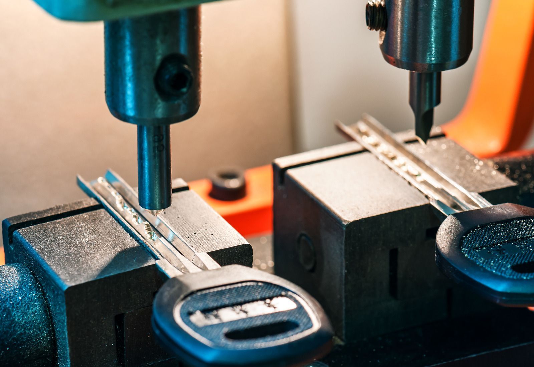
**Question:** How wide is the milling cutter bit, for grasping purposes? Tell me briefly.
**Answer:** Best guess: 0.6 cm.

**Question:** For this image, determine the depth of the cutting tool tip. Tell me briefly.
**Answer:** Approximately 22.9 cm.

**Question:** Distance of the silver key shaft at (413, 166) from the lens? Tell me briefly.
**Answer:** About 24.3 cm from the camera.

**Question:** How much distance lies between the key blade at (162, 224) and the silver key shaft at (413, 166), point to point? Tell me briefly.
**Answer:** Somewhere around 5.8 cm.

